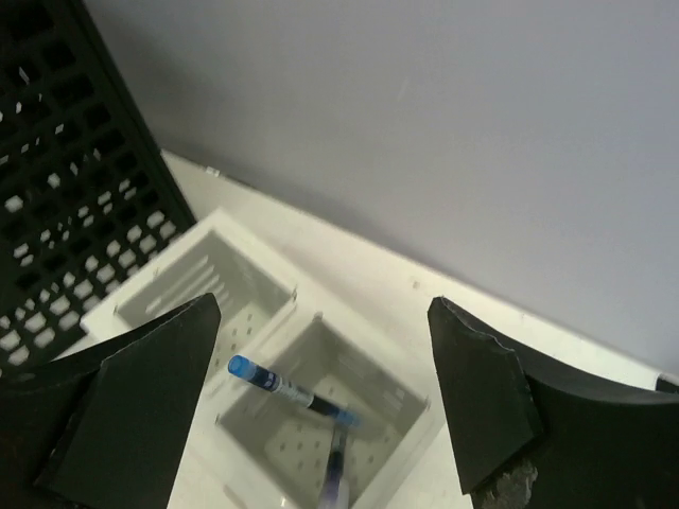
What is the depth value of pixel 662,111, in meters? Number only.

0.203

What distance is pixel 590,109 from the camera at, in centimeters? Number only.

21.9

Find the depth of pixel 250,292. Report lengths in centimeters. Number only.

31.8

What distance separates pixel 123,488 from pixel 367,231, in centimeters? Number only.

34.7

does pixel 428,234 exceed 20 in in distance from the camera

nope

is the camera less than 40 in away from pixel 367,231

yep

